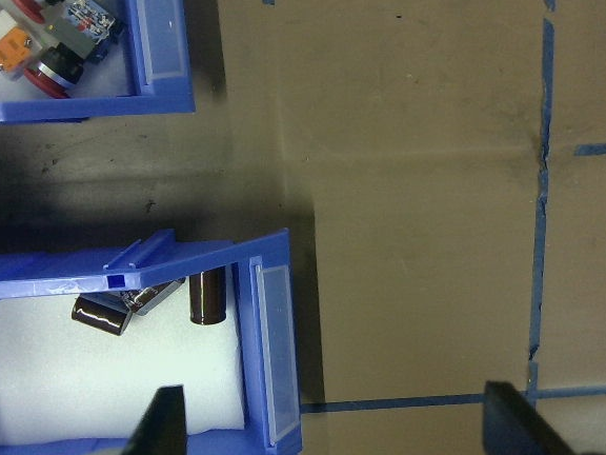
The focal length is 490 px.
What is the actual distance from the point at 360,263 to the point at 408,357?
106 millimetres

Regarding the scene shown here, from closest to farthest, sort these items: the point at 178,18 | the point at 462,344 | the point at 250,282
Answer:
the point at 178,18
the point at 250,282
the point at 462,344

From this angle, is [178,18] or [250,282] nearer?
[178,18]

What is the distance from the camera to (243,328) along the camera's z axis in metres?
0.432

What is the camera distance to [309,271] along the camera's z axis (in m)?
0.451

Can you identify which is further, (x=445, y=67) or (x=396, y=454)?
(x=396, y=454)

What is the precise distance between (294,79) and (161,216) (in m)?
0.168

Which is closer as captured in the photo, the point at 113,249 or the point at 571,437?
the point at 113,249

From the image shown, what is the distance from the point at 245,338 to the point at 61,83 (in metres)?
0.254

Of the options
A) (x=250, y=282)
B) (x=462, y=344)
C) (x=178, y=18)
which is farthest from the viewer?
(x=462, y=344)

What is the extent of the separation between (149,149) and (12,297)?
171 mm

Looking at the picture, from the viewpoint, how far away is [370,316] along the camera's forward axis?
46.2 centimetres

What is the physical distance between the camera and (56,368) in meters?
0.433

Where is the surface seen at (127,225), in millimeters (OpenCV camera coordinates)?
(-158, -1, 437)

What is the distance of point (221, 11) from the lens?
40.1 cm

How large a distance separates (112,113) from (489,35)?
1.026ft

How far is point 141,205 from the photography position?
17.05 inches

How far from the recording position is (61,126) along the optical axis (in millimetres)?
417

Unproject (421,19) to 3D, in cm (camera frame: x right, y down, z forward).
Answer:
(10.0, -17.5, 40.8)

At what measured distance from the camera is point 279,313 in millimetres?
399

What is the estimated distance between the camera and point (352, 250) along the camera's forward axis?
1.469ft

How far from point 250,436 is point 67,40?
360mm

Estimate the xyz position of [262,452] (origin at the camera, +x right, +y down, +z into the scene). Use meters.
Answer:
(-0.035, 0.193, 0.420)
